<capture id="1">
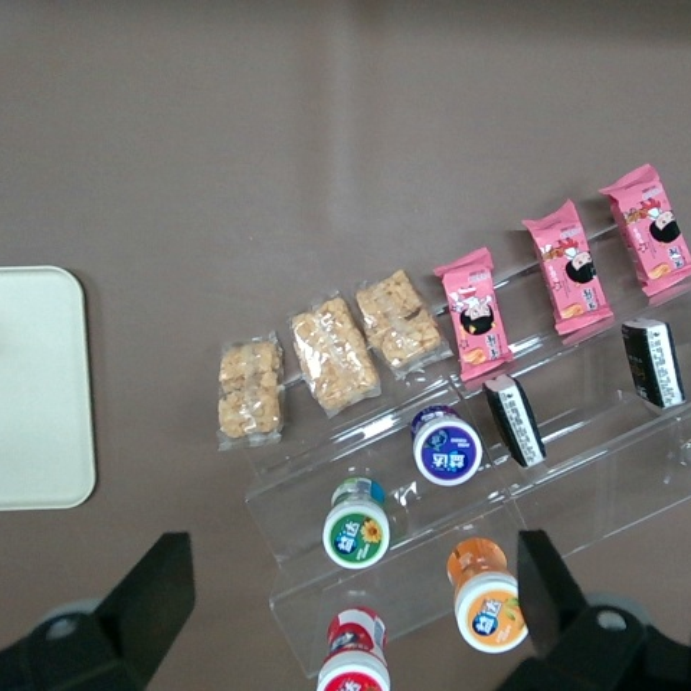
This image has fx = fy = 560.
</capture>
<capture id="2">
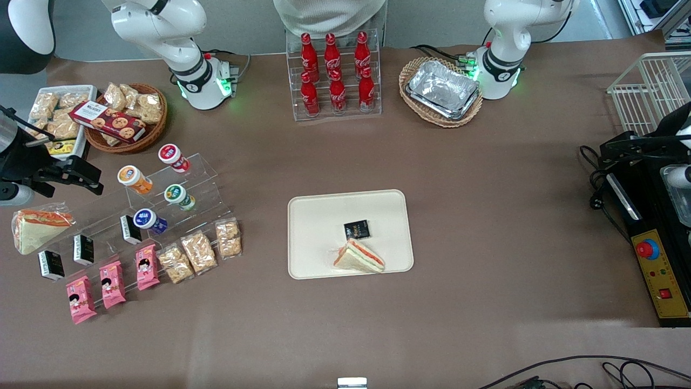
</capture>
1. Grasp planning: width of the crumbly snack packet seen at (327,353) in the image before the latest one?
7.3cm.
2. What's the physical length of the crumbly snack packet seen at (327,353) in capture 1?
10.8cm.
